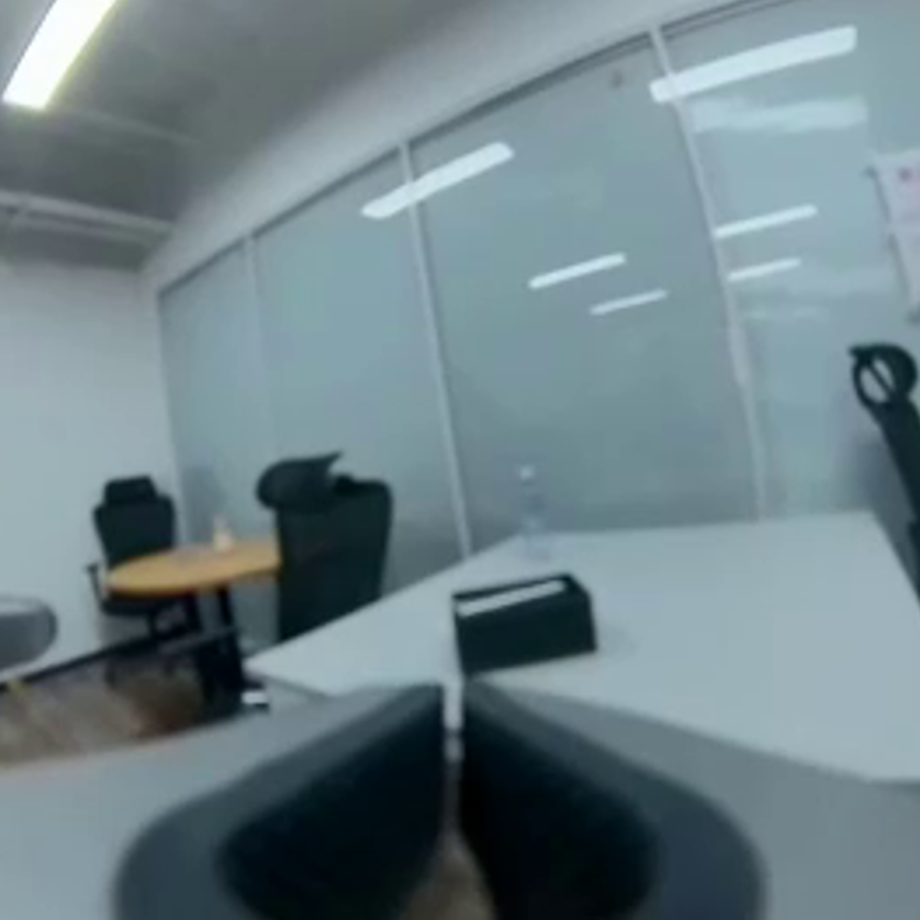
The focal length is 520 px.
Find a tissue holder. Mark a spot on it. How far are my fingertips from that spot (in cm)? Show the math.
Where the fingertips would meet: pixel (418, 685), depth ≈ 10.7 cm
Tissue holder: pixel (519, 624), depth ≈ 70.4 cm
Forward = object depth − fingertip depth = 70.4 − 10.7 = 59.7 cm
Right of the fingertips ≈ 10.2 cm
Down from the fingertips ≈ 20.6 cm
Distance = √(forward² + right² + down²) = √(59.7² + 10.2² + 20.6²) = 64.0 cm
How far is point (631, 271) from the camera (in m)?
1.634
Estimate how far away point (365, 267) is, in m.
2.248
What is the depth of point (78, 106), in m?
2.173
